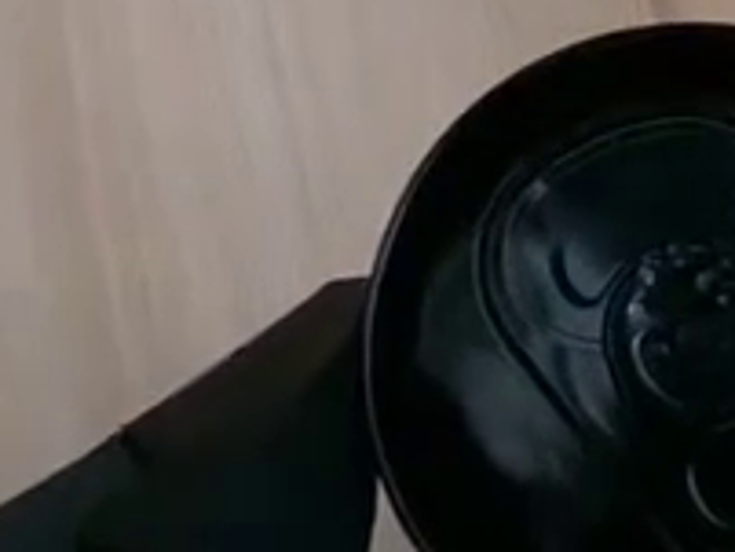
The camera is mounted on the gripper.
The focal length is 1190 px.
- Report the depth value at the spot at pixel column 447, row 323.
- 0.099 metres
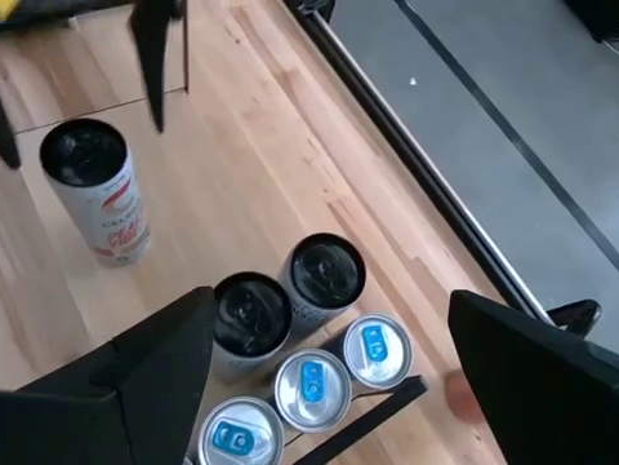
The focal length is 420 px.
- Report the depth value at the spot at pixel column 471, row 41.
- 2.166 metres
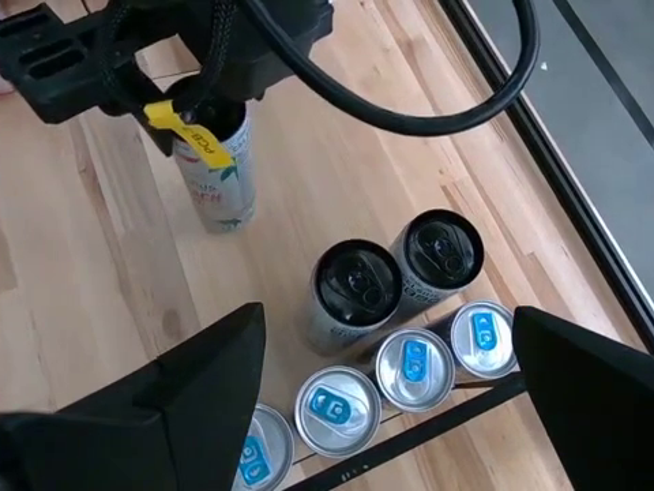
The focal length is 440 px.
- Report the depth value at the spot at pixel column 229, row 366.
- 0.081 metres
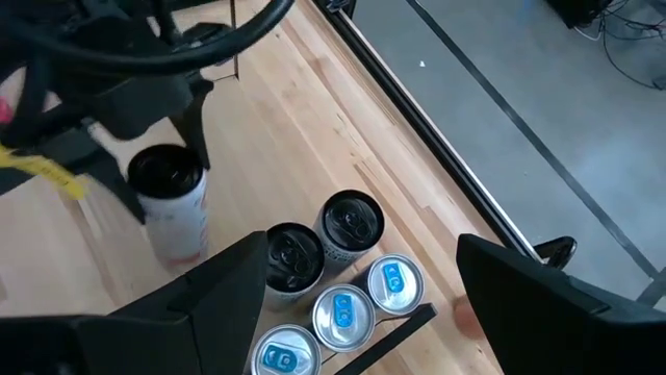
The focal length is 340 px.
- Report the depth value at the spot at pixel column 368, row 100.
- 0.600 metres
